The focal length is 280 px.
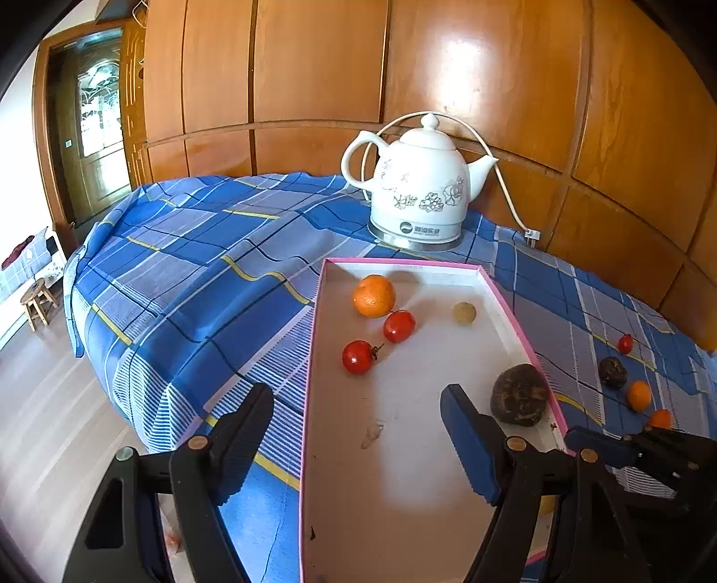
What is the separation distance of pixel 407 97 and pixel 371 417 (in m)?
0.561

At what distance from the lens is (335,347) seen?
24.1cm

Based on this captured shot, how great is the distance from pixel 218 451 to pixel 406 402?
161 millimetres

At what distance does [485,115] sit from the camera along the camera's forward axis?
1.229 ft

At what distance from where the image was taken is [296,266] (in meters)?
0.317

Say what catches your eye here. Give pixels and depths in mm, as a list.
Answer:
- white kettle (419,188): 332 mm
- dark wrinkled fruit (520,394): 178 mm
- pale small fruit (464,312): 261 mm

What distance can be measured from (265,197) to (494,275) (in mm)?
480

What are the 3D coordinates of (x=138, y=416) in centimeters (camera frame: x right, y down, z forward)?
(-20.7, 9.9, 18.7)

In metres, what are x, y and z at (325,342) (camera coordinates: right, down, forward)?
(-0.027, 0.026, 0.242)

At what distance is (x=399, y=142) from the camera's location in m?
0.336

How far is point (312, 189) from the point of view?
582 mm

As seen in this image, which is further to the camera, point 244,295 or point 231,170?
point 231,170

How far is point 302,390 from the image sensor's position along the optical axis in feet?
0.685

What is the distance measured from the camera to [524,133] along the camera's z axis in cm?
35.9

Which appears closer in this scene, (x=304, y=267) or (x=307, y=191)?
(x=304, y=267)

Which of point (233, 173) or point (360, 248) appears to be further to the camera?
point (233, 173)

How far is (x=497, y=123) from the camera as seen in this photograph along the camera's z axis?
373 millimetres
